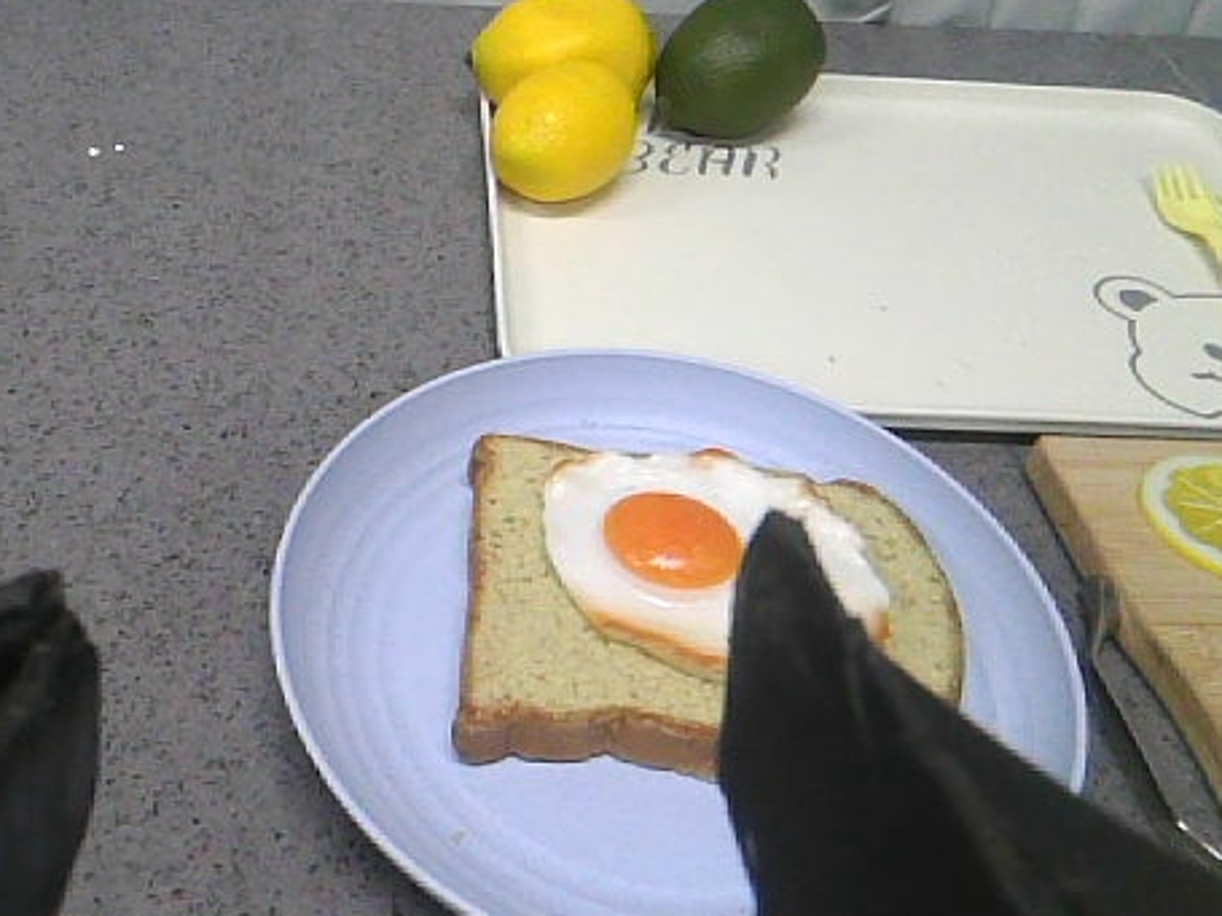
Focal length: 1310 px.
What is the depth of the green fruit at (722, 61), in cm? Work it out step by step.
True size ≈ 7.5 cm
Opposite edges: (659, 61), (823, 61)
Apparent size = 823 - 659 = 164 px
Distance = focal length · true size / apparent size = 1310 · 7.5 / 164 = 59.9 cm
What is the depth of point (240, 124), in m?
0.628
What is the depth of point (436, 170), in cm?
60.8
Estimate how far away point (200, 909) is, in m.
0.327
